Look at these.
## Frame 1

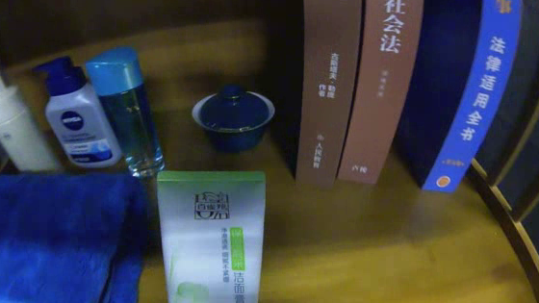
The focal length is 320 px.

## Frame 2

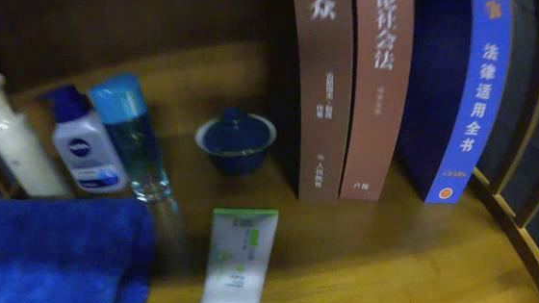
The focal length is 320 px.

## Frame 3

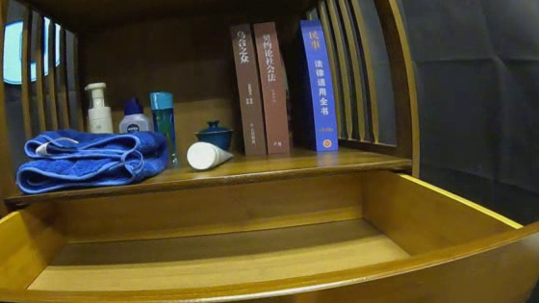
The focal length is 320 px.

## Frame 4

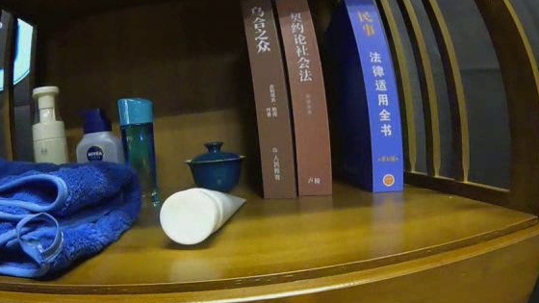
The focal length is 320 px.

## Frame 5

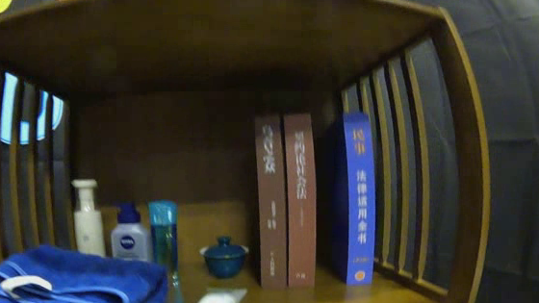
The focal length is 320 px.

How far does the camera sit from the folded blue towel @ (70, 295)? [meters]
0.224 m
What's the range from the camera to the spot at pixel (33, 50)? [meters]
0.289 m
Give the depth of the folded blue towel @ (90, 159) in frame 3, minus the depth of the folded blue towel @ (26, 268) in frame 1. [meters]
0.195 m
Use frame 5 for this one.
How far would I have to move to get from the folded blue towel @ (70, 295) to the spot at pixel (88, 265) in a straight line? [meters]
0.070 m
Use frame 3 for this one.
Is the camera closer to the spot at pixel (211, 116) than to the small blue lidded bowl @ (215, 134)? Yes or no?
No
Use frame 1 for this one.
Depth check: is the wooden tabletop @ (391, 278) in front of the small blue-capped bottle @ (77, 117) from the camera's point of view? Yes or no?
Yes
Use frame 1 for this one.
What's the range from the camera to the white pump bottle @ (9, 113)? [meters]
0.204 m
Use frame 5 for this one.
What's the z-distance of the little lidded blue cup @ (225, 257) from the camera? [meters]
0.426 m
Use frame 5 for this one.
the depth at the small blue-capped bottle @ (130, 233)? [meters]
0.420 m
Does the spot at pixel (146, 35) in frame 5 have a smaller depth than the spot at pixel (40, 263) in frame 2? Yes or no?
No
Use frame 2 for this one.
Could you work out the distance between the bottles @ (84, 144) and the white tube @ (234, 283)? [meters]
0.197 m
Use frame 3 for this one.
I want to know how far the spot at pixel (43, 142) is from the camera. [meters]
0.337 m
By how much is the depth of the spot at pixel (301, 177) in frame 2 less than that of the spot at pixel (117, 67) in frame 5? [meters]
0.143 m
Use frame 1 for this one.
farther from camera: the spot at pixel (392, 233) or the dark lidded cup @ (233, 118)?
The dark lidded cup @ (233, 118)
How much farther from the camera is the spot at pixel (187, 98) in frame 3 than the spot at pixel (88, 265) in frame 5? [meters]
0.376 m
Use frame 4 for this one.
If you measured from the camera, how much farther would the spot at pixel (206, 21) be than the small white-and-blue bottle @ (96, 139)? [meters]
0.135 m
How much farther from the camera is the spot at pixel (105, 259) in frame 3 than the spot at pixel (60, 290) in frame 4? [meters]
0.241 m
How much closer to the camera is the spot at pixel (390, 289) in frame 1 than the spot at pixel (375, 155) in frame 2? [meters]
0.059 m
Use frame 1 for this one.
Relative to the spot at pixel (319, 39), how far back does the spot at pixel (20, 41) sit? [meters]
0.081 m
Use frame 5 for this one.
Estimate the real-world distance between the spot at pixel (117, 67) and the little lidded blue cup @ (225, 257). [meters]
0.360 m
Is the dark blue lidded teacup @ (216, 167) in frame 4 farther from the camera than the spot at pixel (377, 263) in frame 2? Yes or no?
Yes
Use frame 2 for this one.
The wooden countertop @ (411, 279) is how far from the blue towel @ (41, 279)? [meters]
0.262 m
